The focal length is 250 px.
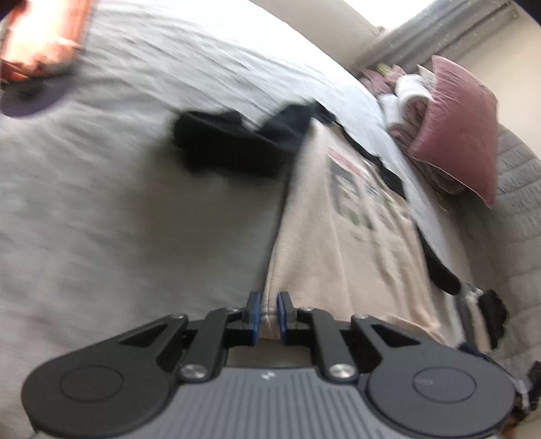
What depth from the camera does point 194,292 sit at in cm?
15.1

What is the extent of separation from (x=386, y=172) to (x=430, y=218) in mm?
295

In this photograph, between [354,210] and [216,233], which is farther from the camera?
[354,210]

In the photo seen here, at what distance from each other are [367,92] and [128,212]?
4.850ft

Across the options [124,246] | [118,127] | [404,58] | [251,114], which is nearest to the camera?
[124,246]

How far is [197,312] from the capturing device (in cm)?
14.6

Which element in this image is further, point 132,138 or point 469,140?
point 469,140

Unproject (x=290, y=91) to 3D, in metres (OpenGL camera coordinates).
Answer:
(0.043, 0.278, -0.422)

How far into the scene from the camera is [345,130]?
1.484 feet

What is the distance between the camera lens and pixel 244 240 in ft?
0.641

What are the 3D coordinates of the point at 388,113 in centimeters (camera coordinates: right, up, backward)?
(55.1, 57.1, -96.2)

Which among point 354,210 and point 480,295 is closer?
point 354,210

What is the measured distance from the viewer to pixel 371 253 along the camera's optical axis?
1.010 ft

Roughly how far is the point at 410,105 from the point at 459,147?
0.918ft

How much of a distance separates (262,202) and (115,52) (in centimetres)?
25.7

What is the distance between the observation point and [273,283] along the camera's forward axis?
6.93 inches

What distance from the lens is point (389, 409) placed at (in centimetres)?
4.3

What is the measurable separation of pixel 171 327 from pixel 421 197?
2.641ft

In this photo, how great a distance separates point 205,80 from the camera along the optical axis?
0.885ft

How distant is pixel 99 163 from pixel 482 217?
1235 mm

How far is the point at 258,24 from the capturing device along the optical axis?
0.631 meters

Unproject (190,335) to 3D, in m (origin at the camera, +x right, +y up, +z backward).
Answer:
(-0.029, -0.036, -0.087)

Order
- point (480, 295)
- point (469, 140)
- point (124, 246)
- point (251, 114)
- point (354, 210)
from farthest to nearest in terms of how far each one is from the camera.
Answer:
point (469, 140)
point (480, 295)
point (354, 210)
point (251, 114)
point (124, 246)
